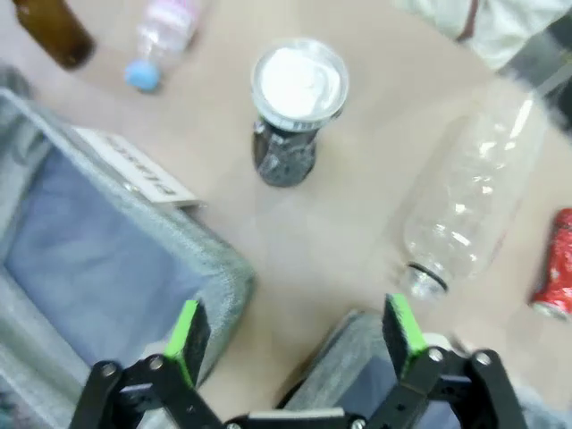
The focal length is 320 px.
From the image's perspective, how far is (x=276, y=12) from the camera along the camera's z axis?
1.047 ft

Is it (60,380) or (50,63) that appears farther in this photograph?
(50,63)

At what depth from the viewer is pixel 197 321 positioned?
0.12m

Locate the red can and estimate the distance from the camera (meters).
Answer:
(556, 264), 0.256 meters

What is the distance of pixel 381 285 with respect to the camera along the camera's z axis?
0.28 metres

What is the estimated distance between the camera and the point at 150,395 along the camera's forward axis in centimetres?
8.2

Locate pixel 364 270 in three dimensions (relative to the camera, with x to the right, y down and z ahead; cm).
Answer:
(6.9, 4.4, 28.1)

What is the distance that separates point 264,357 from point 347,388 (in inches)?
3.12

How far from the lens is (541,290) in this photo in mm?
265

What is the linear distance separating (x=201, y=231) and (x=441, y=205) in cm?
22.2

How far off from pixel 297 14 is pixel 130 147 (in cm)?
23.5

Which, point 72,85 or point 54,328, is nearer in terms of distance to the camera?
point 54,328

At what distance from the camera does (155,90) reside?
0.991 feet

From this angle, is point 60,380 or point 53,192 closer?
point 60,380

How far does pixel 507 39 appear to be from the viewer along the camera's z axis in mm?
354

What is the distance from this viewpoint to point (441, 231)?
0.28 metres

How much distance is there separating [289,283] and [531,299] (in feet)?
0.88

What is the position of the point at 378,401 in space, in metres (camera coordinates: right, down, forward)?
(0.083, 0.164, 0.255)
